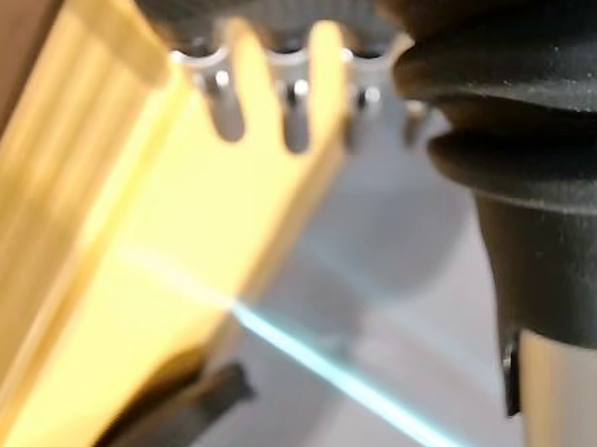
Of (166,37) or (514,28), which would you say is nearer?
(514,28)

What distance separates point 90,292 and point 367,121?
0.14 meters

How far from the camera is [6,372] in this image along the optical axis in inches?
6.88

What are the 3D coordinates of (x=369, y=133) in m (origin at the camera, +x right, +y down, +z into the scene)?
(0.027, -0.033, 0.151)

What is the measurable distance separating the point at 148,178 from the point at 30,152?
0.152 feet

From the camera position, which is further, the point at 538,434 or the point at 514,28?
the point at 538,434

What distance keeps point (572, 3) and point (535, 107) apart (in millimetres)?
12

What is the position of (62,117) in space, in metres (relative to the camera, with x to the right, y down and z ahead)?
(-0.092, -0.041, 0.164)

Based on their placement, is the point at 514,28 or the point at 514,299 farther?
the point at 514,299

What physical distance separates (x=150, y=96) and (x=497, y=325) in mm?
140

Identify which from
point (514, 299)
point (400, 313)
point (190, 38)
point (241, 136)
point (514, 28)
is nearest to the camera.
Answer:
point (514, 28)

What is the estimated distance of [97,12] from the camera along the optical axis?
15.6 cm

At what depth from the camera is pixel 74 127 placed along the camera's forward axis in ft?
0.54

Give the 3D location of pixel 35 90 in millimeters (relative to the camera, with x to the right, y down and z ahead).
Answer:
(-104, -53, 167)

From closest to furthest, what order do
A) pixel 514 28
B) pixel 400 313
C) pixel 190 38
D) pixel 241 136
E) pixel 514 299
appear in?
pixel 514 28, pixel 514 299, pixel 190 38, pixel 241 136, pixel 400 313

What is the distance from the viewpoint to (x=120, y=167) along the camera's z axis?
0.16 m

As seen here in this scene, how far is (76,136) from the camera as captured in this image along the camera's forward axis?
163mm

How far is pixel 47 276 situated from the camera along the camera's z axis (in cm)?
17.0

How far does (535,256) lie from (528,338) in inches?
0.72

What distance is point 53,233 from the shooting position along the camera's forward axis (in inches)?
6.63

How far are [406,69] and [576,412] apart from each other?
0.07 m

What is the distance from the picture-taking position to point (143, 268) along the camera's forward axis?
21.6 centimetres

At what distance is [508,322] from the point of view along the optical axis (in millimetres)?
75
